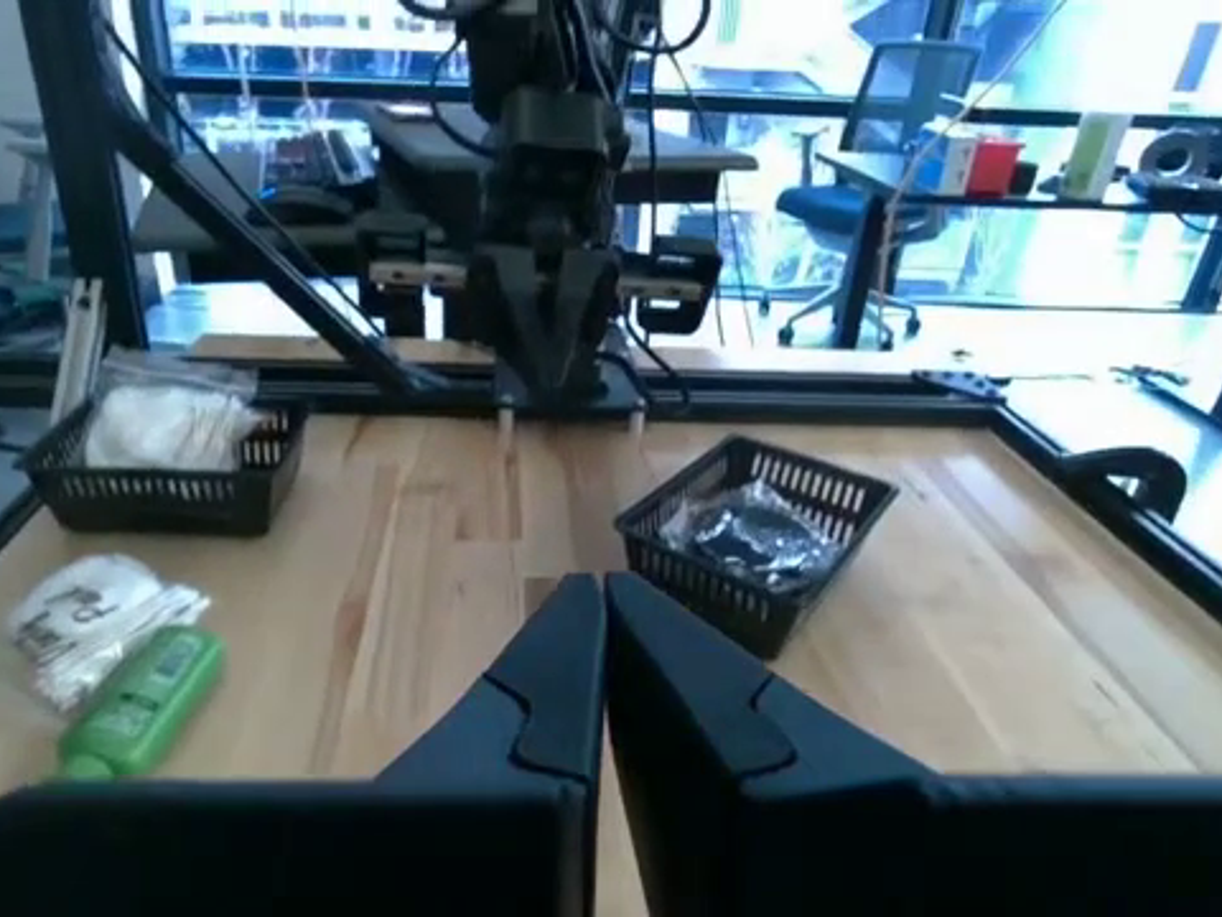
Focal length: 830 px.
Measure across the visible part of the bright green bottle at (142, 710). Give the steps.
Physical size ≈ 3.9 cm
Edges: (105, 683), (174, 734)
Apparent size = √((174 - 105)² + (734 - 683)²) = 86 px
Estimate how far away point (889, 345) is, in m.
3.27
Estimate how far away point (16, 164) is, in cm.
249.2
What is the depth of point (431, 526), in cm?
53.8
